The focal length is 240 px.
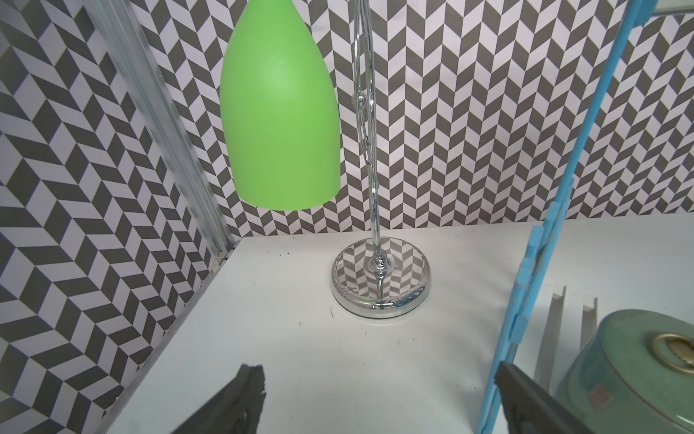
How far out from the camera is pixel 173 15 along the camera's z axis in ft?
0.994

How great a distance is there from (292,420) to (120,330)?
10.11 inches

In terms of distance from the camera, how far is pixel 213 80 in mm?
341

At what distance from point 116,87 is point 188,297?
0.288 m

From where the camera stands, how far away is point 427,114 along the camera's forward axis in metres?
0.368

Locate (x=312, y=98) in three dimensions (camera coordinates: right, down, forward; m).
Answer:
(-0.034, -0.078, 0.150)

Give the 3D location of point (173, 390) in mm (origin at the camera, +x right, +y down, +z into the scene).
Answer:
(-205, 154, 254)

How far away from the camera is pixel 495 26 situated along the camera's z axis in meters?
0.315

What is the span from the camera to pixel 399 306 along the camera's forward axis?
29.9 cm

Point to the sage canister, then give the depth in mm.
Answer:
[638, 368], 151 mm

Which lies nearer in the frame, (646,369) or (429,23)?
(646,369)

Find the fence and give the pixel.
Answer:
(544, 241)

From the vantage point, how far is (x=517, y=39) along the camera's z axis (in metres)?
0.323

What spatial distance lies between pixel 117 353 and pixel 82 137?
23.8cm

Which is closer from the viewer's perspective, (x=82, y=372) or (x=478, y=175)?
(x=82, y=372)

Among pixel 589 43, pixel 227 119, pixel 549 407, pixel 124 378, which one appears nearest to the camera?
pixel 549 407

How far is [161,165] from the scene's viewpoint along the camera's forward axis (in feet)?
1.186

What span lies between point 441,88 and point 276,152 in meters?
0.298

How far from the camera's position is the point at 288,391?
245mm
